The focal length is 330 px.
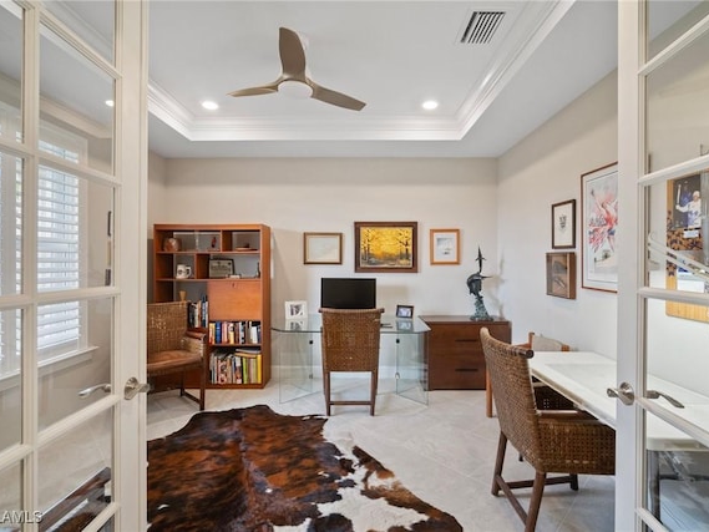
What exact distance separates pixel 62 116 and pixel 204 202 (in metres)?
3.20

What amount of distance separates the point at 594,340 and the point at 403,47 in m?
2.36

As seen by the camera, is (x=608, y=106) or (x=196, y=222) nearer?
(x=608, y=106)

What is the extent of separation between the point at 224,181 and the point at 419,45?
2.62 m

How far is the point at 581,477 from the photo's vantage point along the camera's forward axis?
2.00 metres

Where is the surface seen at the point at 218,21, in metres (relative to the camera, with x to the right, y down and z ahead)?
(-0.79, -1.42, 1.89)

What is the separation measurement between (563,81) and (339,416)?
3.05m

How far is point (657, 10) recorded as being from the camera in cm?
95

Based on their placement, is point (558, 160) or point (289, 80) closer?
point (289, 80)

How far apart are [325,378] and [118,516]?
1.99 meters

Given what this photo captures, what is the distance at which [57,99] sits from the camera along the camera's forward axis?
784 mm

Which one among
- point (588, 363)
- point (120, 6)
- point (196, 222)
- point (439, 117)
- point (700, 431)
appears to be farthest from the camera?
point (196, 222)

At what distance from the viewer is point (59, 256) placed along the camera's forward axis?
80 cm

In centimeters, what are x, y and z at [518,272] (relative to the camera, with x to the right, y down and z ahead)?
(168, 6, 332)

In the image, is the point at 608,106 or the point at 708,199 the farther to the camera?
the point at 608,106

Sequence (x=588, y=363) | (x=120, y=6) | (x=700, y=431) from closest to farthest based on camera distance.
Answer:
(x=700, y=431)
(x=120, y=6)
(x=588, y=363)

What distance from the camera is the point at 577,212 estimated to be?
95.7 inches

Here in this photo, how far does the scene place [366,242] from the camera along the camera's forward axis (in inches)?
150

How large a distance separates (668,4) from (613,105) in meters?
1.45

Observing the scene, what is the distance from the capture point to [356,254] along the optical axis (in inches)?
150

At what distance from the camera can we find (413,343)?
3550 mm

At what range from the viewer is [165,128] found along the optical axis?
298cm

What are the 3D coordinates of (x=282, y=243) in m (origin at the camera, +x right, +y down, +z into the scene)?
(-0.85, -0.26, 3.82)
